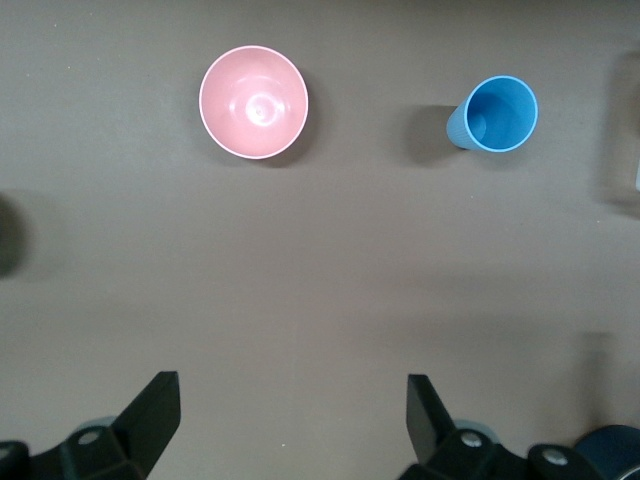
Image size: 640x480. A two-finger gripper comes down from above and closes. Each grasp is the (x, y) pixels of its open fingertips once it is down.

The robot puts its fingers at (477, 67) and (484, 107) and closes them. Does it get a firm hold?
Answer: Yes

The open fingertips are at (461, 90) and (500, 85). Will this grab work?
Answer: No

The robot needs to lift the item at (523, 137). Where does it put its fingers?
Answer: [[474, 156], [482, 79]]

